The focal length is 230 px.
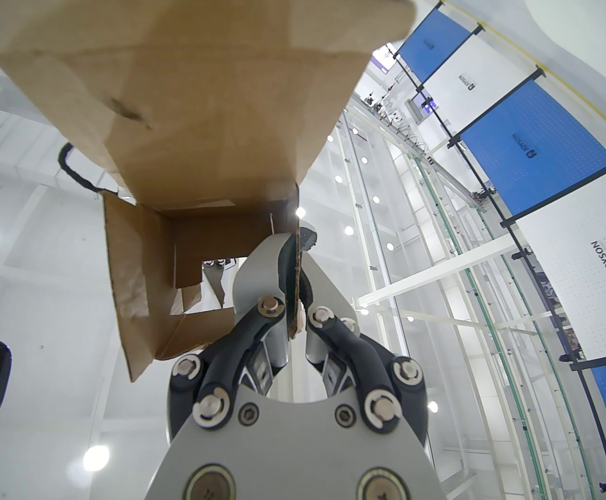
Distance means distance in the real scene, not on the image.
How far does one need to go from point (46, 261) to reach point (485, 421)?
9.36 metres

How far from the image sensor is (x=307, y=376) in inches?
162.53

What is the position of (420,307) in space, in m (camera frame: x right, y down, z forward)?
(2.584, 1.277, 5.031)

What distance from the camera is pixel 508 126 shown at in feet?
8.38

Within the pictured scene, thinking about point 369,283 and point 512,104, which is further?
point 369,283

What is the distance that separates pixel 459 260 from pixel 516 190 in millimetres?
962

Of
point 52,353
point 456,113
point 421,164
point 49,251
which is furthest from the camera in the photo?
point 421,164

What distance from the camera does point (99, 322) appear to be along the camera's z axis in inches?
163.73

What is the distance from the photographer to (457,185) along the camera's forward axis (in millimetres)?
6641

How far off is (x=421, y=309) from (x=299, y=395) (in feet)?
10.36

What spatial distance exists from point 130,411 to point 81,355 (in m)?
1.38

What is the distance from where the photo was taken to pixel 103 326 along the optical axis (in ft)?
13.66

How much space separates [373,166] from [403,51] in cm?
302.0

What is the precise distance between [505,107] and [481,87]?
21.20 inches

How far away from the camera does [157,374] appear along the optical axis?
161.76 inches

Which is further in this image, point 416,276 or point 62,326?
point 62,326

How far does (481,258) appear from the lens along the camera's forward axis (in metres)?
2.68

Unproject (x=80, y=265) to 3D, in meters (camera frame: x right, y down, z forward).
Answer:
(-4.692, 0.307, 4.420)

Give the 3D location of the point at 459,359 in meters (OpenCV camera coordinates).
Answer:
(3.327, 2.305, 4.722)

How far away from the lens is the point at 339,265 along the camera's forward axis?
5.00m

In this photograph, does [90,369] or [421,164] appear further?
[421,164]

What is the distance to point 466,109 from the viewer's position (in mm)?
3054

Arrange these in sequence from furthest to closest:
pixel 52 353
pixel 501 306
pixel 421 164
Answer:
pixel 421 164
pixel 501 306
pixel 52 353
